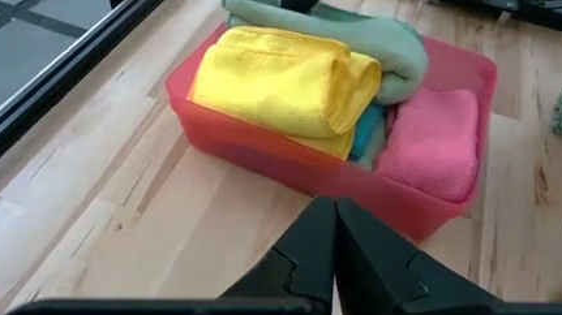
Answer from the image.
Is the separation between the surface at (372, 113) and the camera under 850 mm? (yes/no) yes
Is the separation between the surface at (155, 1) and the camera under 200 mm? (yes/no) no
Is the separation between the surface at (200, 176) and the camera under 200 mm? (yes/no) no
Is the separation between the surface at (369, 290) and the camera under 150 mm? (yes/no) yes
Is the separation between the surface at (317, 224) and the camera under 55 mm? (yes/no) no
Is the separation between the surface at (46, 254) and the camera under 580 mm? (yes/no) yes
